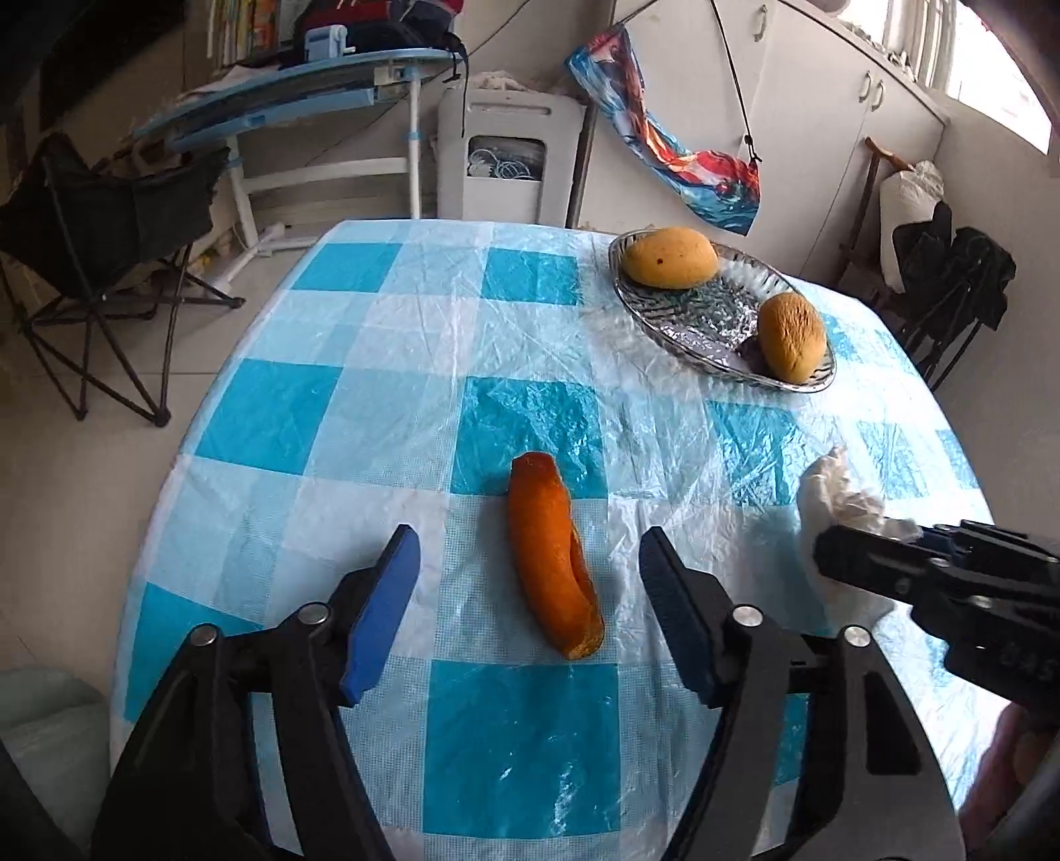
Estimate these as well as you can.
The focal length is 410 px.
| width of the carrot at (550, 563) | 19 mm. |
